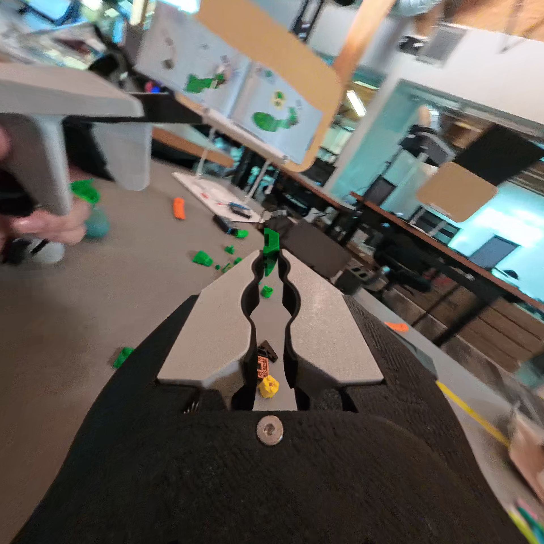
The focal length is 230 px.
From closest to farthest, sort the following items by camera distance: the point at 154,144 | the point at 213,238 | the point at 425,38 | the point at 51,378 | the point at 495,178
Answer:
the point at 51,378 < the point at 213,238 < the point at 154,144 < the point at 495,178 < the point at 425,38

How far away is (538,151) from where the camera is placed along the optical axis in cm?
102.2

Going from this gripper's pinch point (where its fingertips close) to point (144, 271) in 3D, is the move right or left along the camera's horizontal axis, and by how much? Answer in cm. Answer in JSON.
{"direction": "left", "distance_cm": 14.4}

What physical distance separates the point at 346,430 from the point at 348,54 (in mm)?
3342

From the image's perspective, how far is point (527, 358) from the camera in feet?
9.160

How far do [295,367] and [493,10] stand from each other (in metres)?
4.630

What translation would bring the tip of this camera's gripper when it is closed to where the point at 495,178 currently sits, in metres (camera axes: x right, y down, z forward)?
(1.169, -0.472, 1.038)

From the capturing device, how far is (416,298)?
11.165 feet

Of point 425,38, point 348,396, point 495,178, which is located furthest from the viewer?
point 425,38

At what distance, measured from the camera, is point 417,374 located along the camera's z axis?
0.214 feet

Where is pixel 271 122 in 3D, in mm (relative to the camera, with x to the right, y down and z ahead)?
(-2, -335, 511)

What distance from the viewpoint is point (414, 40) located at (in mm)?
2971

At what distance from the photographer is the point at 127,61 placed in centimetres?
56.6

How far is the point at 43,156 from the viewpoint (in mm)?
101

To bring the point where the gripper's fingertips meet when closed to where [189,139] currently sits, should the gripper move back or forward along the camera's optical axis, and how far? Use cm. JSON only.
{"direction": "forward", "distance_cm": 49.9}

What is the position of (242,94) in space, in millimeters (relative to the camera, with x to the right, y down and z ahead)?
(-62, -374, 481)

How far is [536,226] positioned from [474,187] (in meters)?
2.435

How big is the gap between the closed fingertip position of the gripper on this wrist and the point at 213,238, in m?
0.278

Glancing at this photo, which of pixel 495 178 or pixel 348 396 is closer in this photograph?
pixel 348 396

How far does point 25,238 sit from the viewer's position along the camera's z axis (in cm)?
16.1

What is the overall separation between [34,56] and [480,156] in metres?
1.695

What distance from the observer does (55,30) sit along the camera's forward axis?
1.648 ft

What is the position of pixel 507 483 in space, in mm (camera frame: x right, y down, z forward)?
(275, 247, 266)

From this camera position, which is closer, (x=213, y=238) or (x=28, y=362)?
(x=28, y=362)

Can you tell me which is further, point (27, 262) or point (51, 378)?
point (27, 262)

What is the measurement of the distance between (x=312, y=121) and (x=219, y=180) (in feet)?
1.124

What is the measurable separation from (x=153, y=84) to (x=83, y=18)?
623.1 cm
